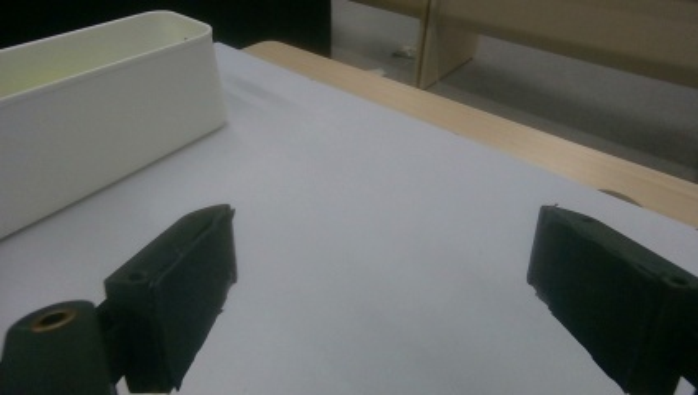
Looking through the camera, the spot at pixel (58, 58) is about 309 millimetres away.
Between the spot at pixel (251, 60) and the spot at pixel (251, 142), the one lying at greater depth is the spot at pixel (251, 60).
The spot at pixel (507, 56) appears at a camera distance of 2102 millimetres.
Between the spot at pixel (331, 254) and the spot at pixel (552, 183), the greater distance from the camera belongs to the spot at pixel (552, 183).
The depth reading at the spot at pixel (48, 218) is 281 millimetres.
